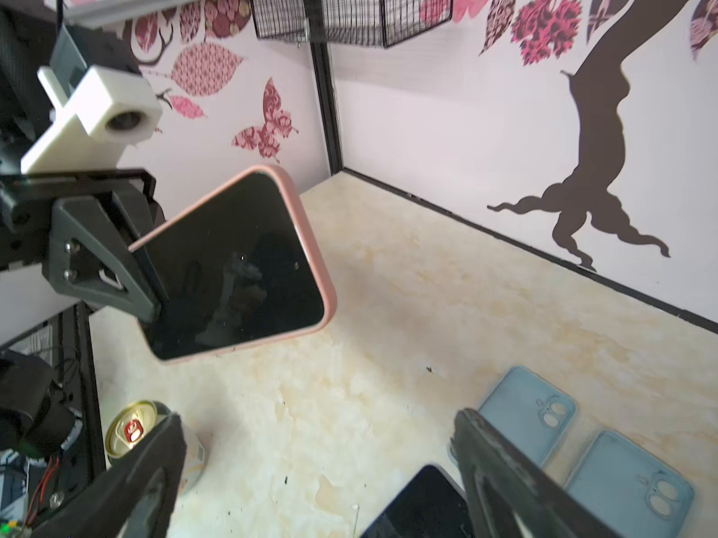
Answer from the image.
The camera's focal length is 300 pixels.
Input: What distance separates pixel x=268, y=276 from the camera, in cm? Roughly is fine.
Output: 14 centimetres
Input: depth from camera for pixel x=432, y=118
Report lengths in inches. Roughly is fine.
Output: 25 inches
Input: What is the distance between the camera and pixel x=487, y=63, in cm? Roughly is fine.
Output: 51 centimetres
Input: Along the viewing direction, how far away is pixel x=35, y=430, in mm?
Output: 340 millimetres
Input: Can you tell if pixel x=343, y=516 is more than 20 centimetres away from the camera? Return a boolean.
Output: True
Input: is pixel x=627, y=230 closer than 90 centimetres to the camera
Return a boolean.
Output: True
